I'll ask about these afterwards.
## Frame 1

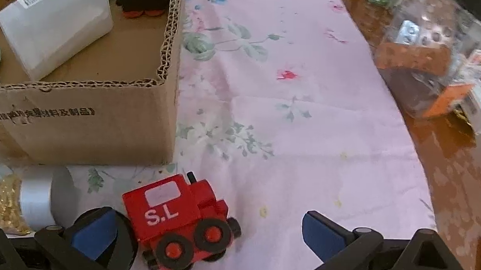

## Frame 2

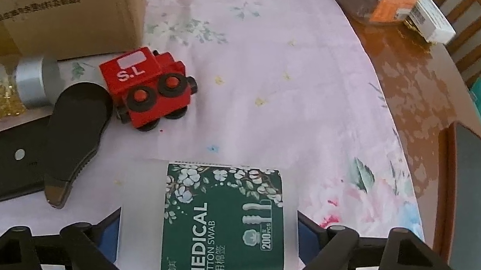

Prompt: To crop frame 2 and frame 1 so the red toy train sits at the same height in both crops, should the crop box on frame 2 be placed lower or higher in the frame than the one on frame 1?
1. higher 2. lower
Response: 1

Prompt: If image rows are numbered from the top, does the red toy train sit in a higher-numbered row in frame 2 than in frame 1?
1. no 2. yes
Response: 1

